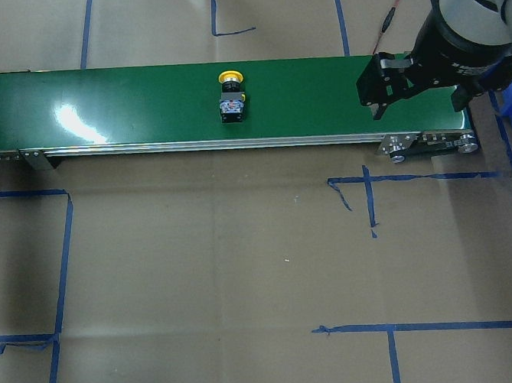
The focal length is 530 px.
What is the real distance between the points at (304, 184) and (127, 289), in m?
0.331
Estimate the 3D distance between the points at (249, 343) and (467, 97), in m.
0.438
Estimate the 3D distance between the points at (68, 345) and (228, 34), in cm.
62.3
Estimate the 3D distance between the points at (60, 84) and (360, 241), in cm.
55.7
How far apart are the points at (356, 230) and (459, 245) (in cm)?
15.8
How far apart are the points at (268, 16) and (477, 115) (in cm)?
41.9
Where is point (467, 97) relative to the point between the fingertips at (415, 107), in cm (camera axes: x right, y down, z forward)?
4.2, -0.5, -3.6
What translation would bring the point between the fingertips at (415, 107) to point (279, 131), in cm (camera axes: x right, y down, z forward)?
-12.2, 0.0, 23.1
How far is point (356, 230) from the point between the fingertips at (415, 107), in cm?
27.8
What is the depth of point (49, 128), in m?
0.867
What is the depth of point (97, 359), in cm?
77.7
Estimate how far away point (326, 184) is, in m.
0.875
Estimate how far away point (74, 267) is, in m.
0.840
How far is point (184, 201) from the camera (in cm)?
87.6
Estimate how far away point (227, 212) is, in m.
0.864
